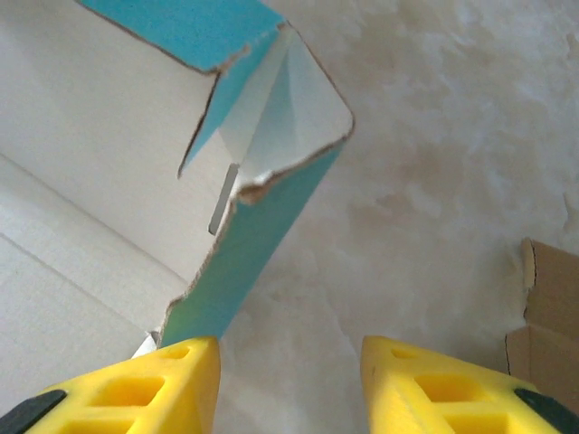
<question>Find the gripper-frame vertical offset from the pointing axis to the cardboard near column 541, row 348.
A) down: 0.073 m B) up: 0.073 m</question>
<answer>A</answer>
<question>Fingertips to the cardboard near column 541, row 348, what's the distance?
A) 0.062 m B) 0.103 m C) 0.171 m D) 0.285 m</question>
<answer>C</answer>
